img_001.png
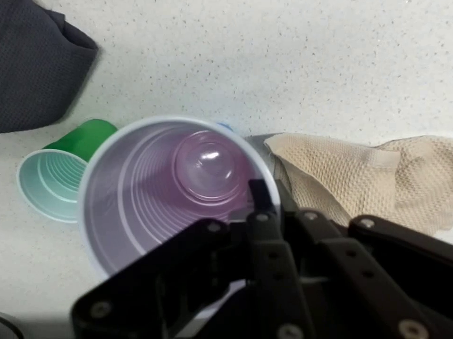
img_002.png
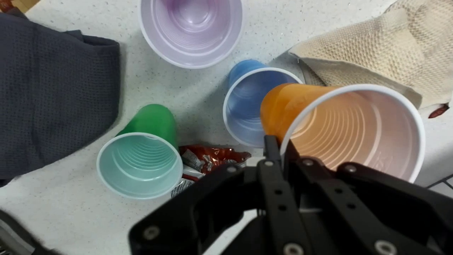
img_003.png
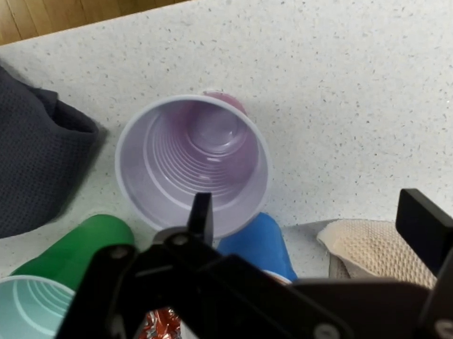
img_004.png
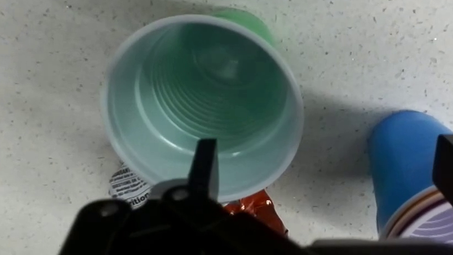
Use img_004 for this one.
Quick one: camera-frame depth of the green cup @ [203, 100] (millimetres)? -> about 277 millimeters
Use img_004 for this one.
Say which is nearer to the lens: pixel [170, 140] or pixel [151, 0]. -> pixel [170, 140]
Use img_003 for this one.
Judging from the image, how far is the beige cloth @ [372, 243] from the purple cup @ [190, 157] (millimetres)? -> about 180 millimeters
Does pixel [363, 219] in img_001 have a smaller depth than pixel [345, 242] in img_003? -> yes
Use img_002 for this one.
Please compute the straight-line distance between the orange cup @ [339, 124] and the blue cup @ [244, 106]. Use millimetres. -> about 153 millimeters
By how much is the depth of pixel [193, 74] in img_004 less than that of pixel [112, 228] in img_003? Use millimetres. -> 55 millimeters
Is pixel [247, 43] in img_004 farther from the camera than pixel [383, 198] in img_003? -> no
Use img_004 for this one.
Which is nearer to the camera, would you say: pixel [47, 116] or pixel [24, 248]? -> pixel [47, 116]
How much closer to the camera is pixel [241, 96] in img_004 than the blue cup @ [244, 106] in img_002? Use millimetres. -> 56 millimeters
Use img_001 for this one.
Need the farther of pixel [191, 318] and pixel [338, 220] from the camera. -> pixel [338, 220]
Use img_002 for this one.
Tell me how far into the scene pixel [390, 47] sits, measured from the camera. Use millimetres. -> about 323 millimeters
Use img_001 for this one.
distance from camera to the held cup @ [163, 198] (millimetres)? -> about 233 millimeters
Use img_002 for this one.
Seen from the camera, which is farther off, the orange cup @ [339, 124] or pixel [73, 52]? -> pixel [73, 52]
